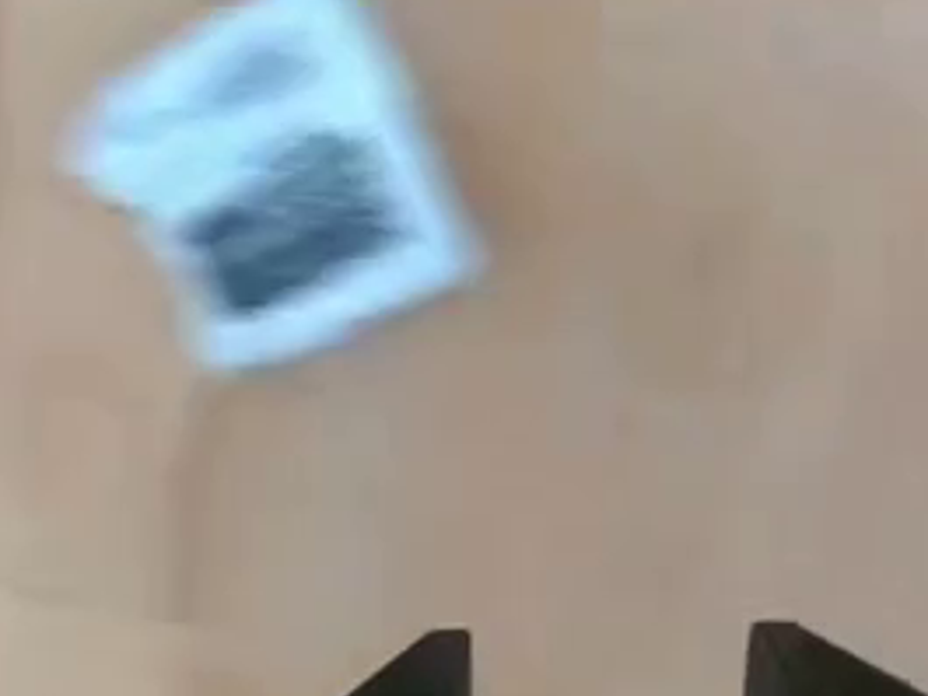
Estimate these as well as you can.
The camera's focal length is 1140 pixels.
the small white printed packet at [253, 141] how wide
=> I'd say 5.2 centimetres.
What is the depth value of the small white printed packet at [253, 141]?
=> 18.3 centimetres, roughly.
